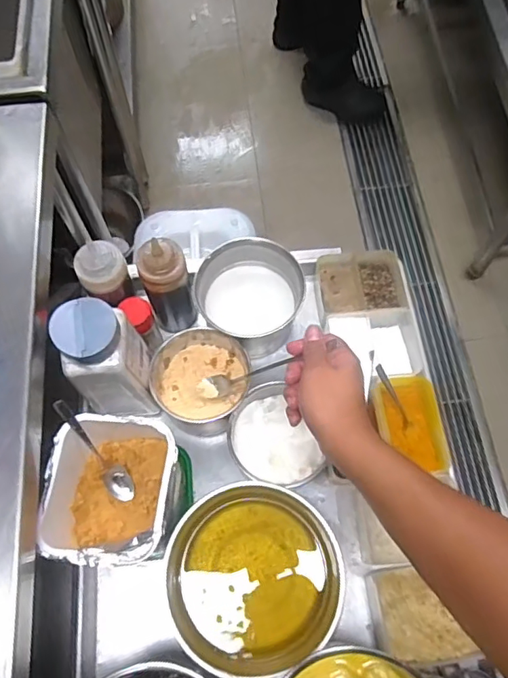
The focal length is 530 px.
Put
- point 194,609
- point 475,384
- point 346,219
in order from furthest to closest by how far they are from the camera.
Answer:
1. point 346,219
2. point 475,384
3. point 194,609

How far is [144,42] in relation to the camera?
75.10 inches

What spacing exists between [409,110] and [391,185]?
28.8 cm

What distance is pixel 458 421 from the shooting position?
53.94 inches

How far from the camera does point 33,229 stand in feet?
1.774

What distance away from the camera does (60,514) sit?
23.64 inches

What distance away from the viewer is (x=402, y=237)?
1574mm

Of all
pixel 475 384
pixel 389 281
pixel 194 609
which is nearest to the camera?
pixel 194 609

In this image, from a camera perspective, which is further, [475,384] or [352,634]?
[475,384]

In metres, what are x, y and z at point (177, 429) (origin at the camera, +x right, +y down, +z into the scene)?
(-0.098, 0.116, 0.673)

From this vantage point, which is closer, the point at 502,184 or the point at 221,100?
the point at 502,184

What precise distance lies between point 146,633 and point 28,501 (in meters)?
0.262

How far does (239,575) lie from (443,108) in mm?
1538

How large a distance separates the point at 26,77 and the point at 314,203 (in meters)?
1.108

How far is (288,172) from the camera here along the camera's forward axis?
5.514 feet

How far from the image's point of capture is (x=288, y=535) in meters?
0.612

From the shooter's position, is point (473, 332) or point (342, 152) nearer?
point (473, 332)

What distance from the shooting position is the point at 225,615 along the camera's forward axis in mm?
542

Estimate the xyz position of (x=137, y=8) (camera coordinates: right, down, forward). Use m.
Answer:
(-0.449, -1.269, 2.024)

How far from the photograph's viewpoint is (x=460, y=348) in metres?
1.436

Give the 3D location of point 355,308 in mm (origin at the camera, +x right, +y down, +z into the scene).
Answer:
(140, -42, 734)

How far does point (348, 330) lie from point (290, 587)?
1.042 ft

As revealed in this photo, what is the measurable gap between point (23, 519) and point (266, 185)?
1.385m
